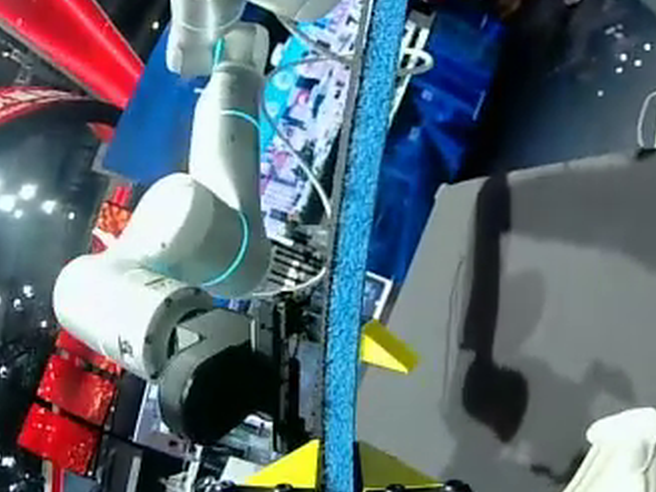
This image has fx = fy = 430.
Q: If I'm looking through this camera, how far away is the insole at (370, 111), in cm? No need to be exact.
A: Somewhere near 8 centimetres.
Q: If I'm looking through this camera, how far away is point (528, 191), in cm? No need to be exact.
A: Somewhere near 61 centimetres.
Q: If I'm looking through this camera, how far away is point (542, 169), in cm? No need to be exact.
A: Somewhere near 60 centimetres.
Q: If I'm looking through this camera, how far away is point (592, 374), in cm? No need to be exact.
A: Somewhere near 35 centimetres.
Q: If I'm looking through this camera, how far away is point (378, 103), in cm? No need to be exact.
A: Somewhere near 8 centimetres.
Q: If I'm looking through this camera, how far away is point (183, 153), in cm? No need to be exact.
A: Somewhere near 219 centimetres.
